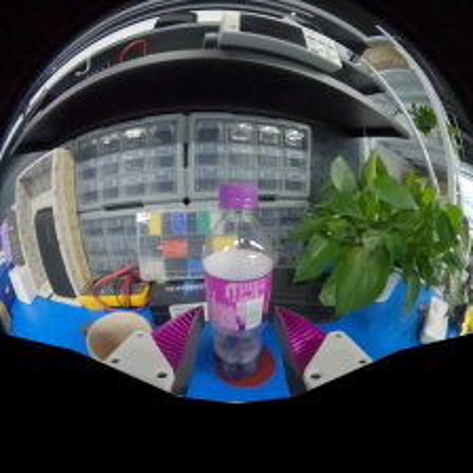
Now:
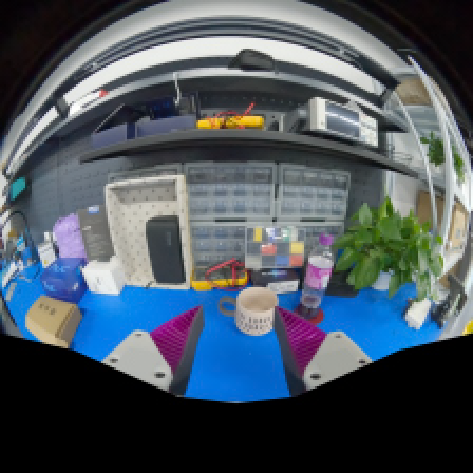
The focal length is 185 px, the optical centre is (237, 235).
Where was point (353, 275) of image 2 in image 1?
[333, 286]
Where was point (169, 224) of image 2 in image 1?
[47, 215]
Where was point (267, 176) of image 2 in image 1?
[170, 133]
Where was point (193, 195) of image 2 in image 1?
[81, 176]
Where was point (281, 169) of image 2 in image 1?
[192, 121]
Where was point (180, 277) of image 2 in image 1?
[69, 289]
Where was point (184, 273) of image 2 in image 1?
[70, 283]
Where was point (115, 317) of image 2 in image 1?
out of view
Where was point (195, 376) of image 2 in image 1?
out of view
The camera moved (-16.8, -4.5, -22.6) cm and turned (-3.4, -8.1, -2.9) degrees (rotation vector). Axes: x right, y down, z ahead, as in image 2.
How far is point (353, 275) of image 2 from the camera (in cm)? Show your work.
Same point in image 1: (333, 286)
Lens distortion: too large to triangulate
Depth by eye ≈ 43.1 cm
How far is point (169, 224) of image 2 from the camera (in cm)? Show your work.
Same point in image 1: (47, 215)
Lens distortion: too large to triangulate
Depth by eye ≈ 48.1 cm
